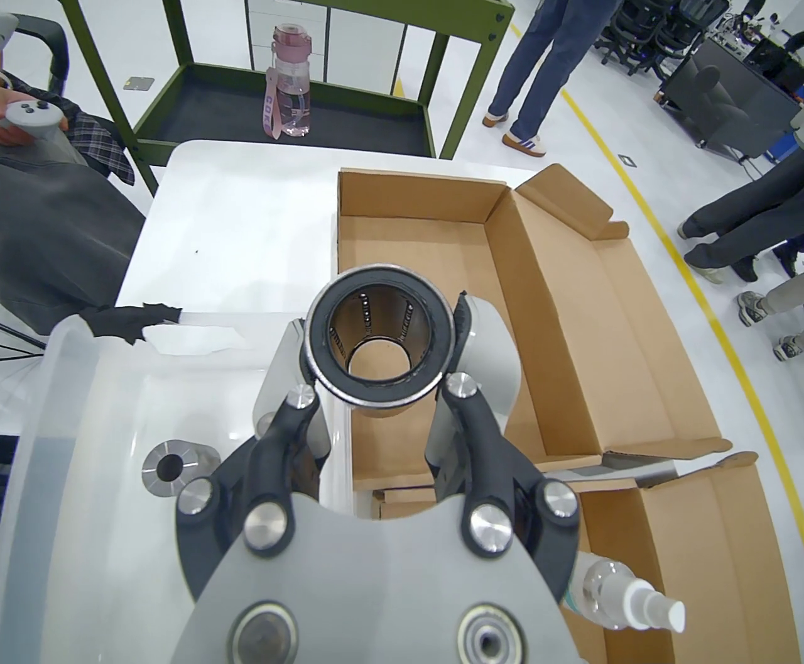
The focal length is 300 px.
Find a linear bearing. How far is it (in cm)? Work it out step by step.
Position in the image: (380, 390)
Opposite edges: (304, 336), (454, 336)
Apparent span = 454 - 304 = 150 px
Real span ≈ 5.3 cm
Distance from the camera = focal length * real span / apparent span = 300 * 5.3 / 150 = 10.6 cm
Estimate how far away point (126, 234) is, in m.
0.43
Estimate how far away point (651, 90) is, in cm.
262.6
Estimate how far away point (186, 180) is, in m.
0.38
